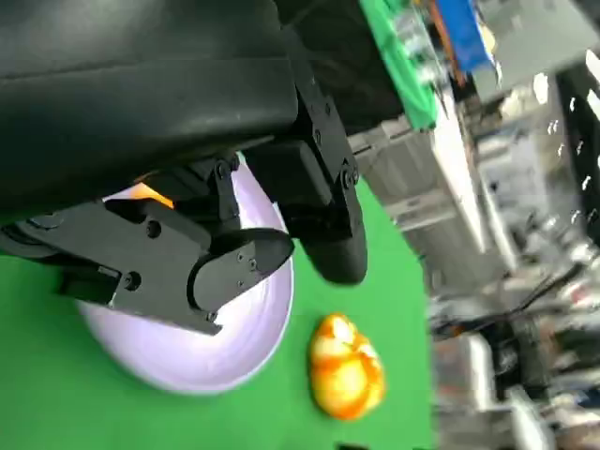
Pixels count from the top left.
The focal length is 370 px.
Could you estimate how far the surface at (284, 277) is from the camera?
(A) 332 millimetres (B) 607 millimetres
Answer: A
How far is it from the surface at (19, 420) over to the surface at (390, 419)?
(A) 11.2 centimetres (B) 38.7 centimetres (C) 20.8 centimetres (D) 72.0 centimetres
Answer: B
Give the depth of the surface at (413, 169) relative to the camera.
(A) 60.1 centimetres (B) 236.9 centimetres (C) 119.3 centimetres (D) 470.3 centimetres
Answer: C
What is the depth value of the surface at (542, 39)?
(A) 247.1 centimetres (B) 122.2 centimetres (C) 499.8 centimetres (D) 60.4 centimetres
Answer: B
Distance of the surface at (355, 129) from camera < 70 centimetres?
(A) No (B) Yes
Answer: A
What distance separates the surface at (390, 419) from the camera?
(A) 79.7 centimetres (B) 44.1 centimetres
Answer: B
